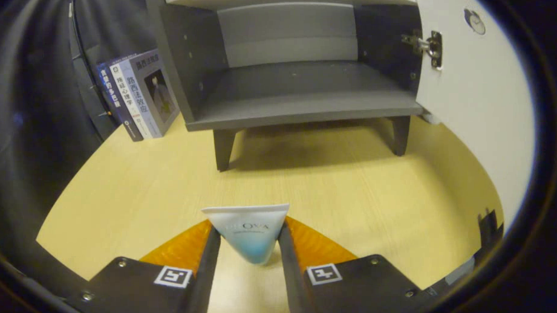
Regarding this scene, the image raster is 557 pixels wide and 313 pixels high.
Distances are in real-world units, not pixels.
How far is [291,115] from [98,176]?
1.637 ft

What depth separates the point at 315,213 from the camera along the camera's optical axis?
10.42 inches

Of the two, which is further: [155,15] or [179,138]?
[179,138]

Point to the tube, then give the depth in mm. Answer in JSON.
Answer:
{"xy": [248, 230], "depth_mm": 120}

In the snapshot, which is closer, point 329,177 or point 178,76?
point 178,76

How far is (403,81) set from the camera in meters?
0.261

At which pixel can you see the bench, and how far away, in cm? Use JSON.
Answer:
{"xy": [342, 191], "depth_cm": 29.0}

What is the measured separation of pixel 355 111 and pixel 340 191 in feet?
0.452

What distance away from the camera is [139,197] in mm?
301

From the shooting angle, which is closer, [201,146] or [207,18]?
[207,18]

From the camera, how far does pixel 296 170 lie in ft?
1.094

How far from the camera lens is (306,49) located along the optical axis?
404 mm

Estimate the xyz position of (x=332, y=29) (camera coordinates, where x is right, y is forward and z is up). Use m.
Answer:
(0.143, 0.364, 0.335)

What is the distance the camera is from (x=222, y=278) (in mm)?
190

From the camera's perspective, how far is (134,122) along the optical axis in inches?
16.55

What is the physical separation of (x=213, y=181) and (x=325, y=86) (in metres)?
0.259

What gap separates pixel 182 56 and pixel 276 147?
0.249 m

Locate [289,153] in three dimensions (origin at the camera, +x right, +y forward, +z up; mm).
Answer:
(21, 365, 6)

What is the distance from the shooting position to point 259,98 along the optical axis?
27.2 centimetres
